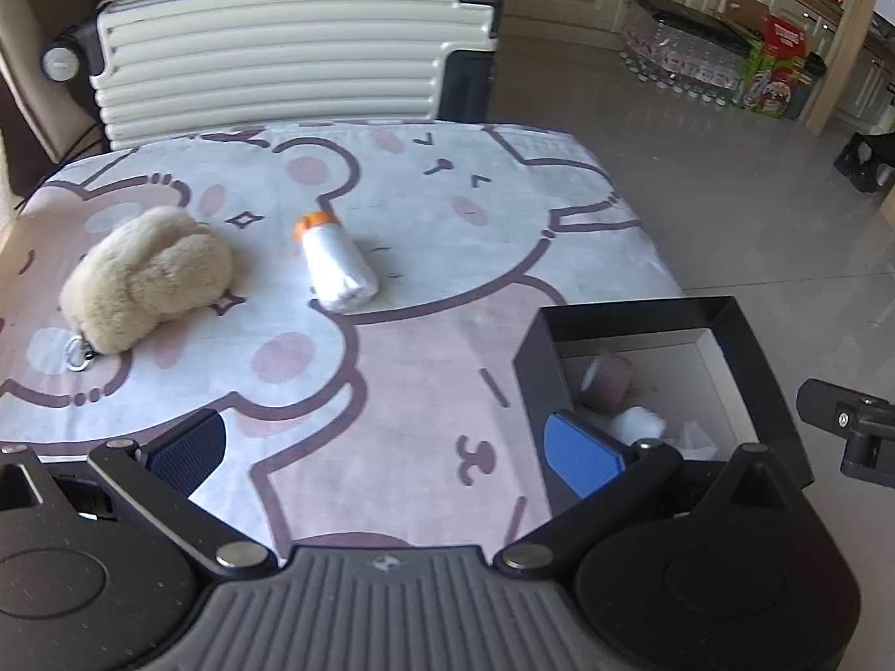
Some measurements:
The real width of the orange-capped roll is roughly 4.3 centimetres.
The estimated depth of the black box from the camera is 33.0 centimetres.
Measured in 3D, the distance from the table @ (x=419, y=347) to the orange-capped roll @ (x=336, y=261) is 9.2 centimetres.
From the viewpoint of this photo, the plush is 32.6 centimetres away.
